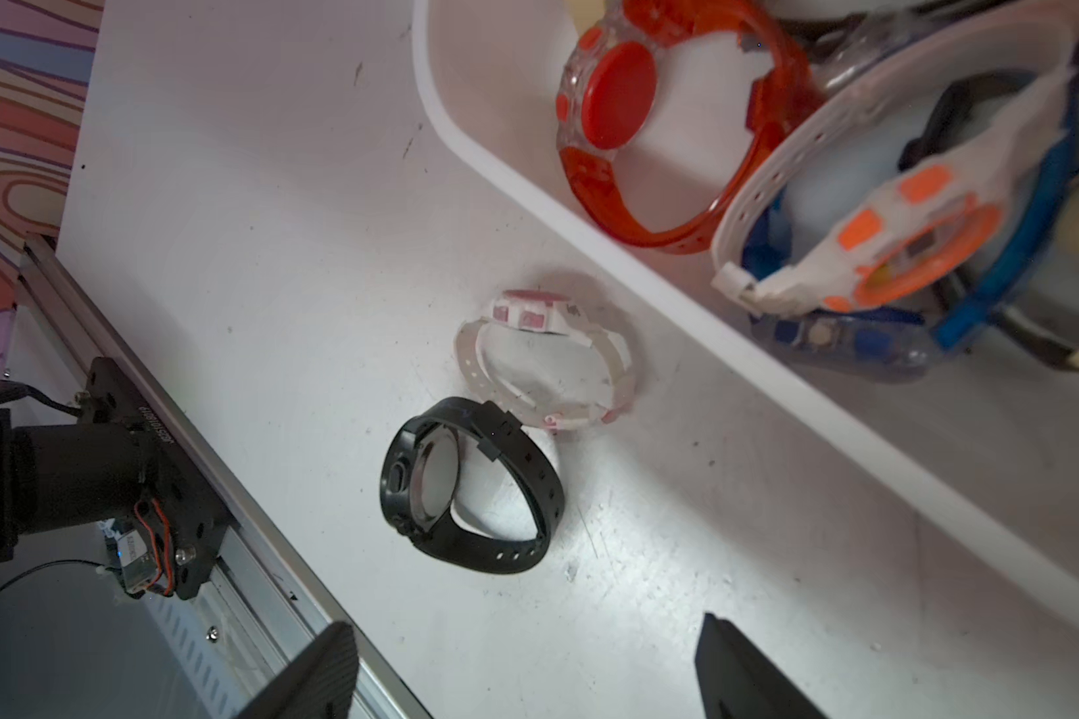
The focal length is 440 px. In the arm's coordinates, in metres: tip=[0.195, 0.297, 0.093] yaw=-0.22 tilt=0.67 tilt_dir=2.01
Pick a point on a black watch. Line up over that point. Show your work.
Black watch: pixel (420, 464)
Where the gripper would land: (634, 548)
Offset right in the picture ≈ -0.073 m
Offset up in the picture ≈ 0.030 m
Picture right, in the arm's axes = (cos(yaw), sin(yaw)) = (cos(-0.22), sin(-0.22)) = (0.976, -0.218)
Picture up, in the arm's axes = (-sin(yaw), cos(yaw)) = (0.218, 0.976)
Move = offset right · picture right + offset up · picture up = -0.073 · (0.976, -0.218) + 0.030 · (0.218, 0.976) = (-0.065, 0.045) m
Goal = tip + move = (0.195, 0.297) + (-0.065, 0.045) = (0.130, 0.342) m
Length of the move = √((-0.065)² + 0.045²) = 0.079 m
Lined up before the move (within 0.02 m)? 0.079 ≥ 0.02, so no
